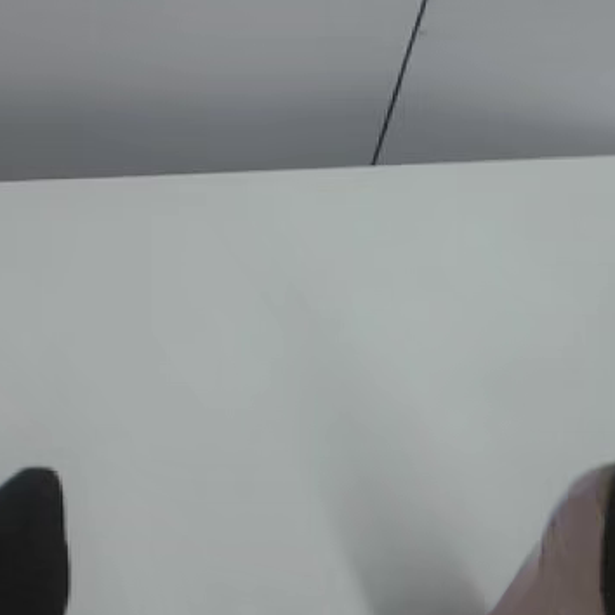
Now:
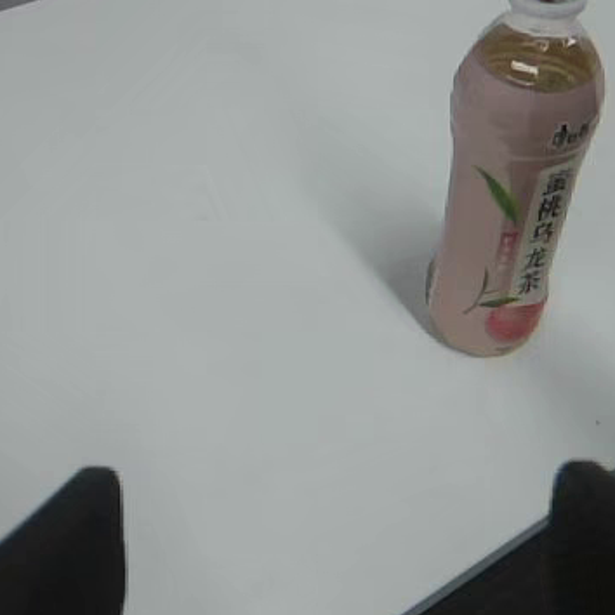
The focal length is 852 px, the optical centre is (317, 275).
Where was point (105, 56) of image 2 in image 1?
[147, 262]
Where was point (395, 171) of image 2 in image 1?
[428, 497]
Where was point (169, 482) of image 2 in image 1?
out of view
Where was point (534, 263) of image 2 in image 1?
out of view
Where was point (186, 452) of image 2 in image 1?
out of view
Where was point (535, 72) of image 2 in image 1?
out of view
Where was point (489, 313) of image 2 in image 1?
out of view
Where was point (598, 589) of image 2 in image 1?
on the gripper
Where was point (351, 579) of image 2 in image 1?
out of view
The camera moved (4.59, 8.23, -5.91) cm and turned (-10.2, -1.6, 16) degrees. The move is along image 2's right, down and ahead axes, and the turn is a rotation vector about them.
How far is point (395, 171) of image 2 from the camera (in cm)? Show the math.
Match in image 1: (428, 497)
Lens distortion: small
Corrected for the turn = (428, 497) rotated by (10.2, 1.6, -16) degrees = (484, 302)
Disparity in y = 302 - 171 = 131 px
Pixels from centre = 302 - 275 = 27 px
Depth = (focal length * move down - pixels from centre * move ahead) / disparity = (852 * 8.23 - 27 * (-5.91)) / 131 = (7011.96 - (-159.57)) / 131 = 7171.53 / 131 = 54.7 cm
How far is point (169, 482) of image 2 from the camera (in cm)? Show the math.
Match in image 1: out of view, so can't triangulate
Estimated depth ~ 40.1 cm
